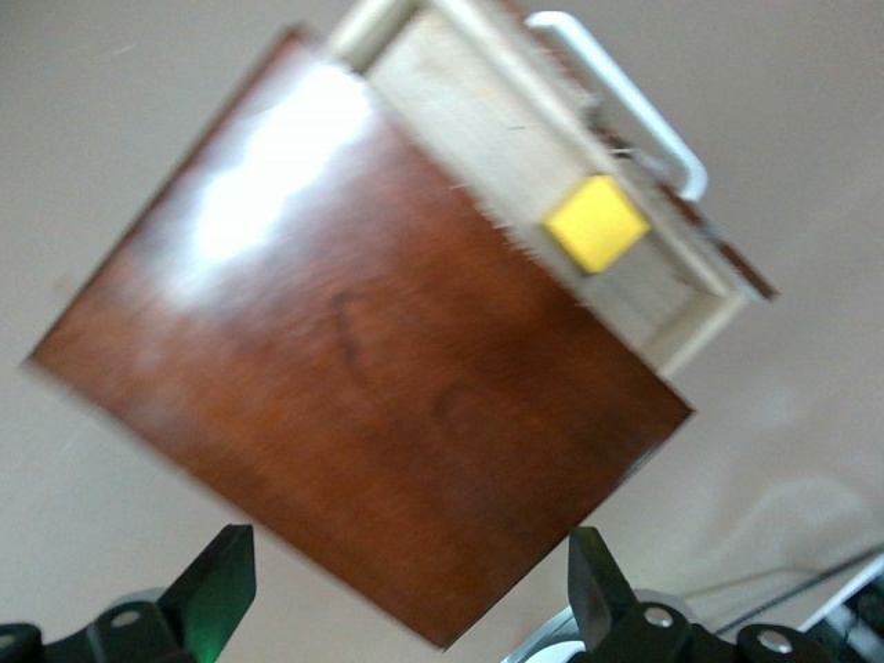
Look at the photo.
The breadth of the block is about 0.055 meters.
